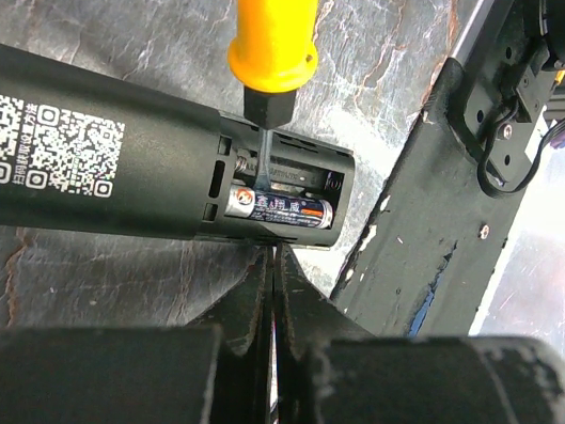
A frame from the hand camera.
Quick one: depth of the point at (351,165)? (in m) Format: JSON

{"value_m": 0.15}

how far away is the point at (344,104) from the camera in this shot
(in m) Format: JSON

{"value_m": 0.16}

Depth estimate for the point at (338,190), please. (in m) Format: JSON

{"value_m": 0.15}

